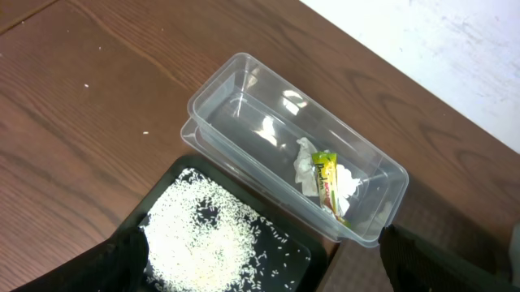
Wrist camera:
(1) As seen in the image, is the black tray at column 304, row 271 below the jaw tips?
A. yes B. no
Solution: A
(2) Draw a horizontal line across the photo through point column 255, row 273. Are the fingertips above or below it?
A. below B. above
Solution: B
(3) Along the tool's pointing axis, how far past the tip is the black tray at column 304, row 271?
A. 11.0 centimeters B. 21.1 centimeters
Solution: B
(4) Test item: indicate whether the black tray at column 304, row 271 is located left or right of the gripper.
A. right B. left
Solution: A
